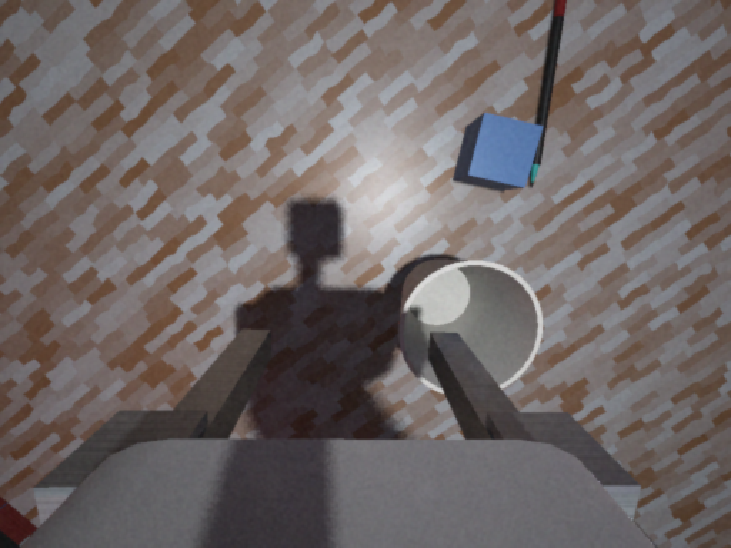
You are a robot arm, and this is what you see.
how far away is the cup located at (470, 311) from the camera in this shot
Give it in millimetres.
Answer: 300 mm
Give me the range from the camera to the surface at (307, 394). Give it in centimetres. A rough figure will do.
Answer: 33 cm
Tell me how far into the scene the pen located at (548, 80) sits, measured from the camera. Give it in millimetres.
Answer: 270 mm
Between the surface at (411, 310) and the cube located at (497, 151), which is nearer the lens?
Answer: the cube located at (497, 151)
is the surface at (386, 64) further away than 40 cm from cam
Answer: no
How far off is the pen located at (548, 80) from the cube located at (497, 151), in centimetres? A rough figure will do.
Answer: 9 cm
